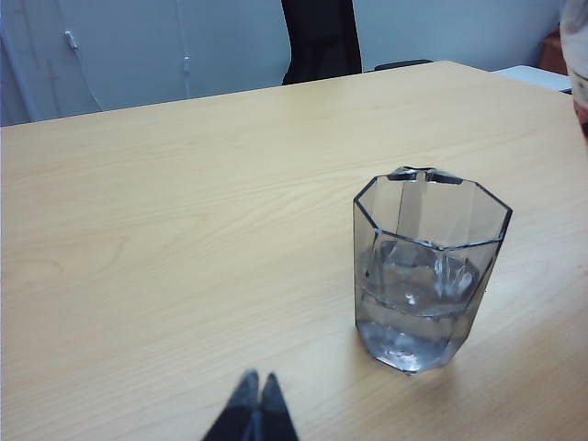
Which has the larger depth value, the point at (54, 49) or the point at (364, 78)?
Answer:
point at (54, 49)
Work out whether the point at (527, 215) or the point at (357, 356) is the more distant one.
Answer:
point at (527, 215)
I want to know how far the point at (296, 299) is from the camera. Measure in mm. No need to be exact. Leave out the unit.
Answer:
311
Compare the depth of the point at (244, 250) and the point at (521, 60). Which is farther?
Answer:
point at (521, 60)
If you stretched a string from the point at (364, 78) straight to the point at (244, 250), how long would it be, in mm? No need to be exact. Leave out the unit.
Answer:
586
